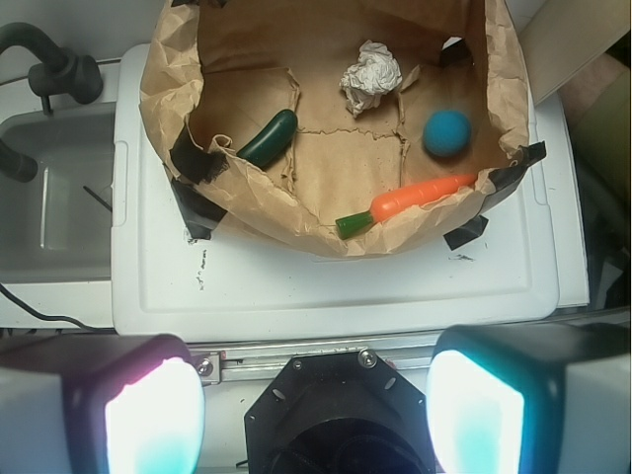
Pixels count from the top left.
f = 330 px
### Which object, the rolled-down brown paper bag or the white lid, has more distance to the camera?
white lid

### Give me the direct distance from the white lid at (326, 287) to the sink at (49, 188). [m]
0.332

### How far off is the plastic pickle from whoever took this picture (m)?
0.275

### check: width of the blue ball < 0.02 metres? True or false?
False

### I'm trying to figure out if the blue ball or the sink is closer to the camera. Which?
blue ball

